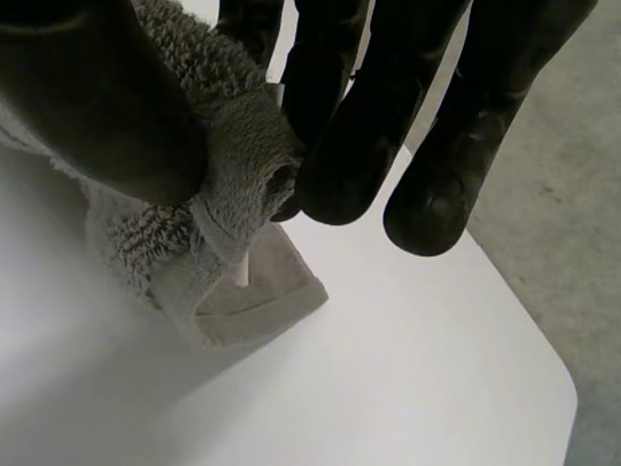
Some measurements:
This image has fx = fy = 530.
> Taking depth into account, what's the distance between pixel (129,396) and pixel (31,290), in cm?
Close to 7.8 cm.
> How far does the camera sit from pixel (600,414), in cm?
71.0 cm or so.
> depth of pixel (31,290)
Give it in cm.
Approximately 26.9 cm.
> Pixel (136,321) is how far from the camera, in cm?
Somewhere near 30.1 cm.
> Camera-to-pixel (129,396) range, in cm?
It's 27.4 cm away.
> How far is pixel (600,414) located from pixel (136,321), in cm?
Just about 65.4 cm.
